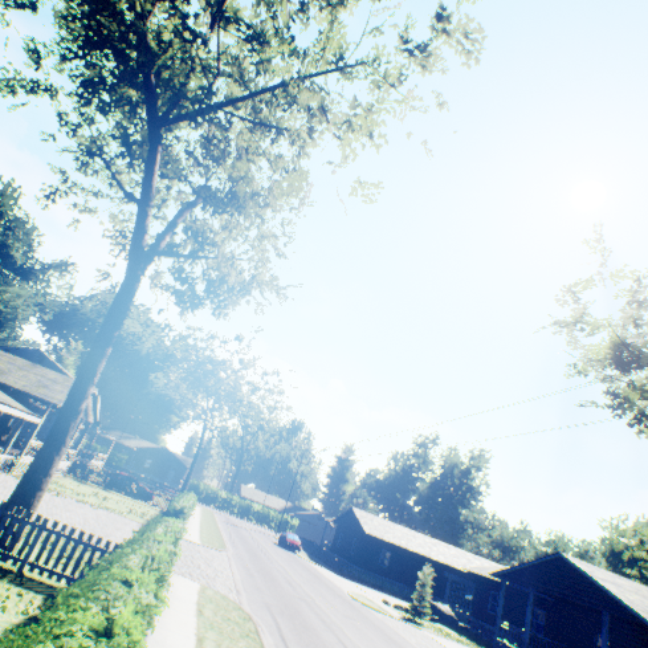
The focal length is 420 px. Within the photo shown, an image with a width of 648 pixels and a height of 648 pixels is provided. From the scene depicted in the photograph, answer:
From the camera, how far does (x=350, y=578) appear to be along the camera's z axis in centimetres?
4011

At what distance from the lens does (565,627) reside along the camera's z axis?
28.6m

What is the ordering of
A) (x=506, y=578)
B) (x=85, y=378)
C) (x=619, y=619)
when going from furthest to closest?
(x=506, y=578), (x=619, y=619), (x=85, y=378)

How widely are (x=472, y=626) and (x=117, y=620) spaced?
152 feet

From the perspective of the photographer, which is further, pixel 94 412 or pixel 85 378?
pixel 94 412

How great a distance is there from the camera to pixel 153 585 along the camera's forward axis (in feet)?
20.4

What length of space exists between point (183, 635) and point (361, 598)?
894 inches

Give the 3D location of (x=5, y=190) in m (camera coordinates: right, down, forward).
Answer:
(-42.58, -17.74, 53.61)

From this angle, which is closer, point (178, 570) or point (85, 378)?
point (85, 378)

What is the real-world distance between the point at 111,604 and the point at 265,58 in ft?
39.0

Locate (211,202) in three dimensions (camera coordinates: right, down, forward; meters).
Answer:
(-5.32, -5.59, 19.47)

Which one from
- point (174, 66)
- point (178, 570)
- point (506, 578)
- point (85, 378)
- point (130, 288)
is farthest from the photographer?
point (506, 578)

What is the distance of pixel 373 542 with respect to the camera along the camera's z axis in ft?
146

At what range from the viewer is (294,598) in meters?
19.7

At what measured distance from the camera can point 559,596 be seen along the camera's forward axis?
24.2m

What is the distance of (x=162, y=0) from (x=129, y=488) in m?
34.4

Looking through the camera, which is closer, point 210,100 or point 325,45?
point 210,100

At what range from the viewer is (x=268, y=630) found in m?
13.0

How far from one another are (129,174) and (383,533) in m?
41.8

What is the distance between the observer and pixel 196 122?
1279 cm

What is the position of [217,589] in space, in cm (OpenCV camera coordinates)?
(-408, 1007, 1535)

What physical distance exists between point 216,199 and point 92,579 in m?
15.5

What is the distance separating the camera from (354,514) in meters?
49.8
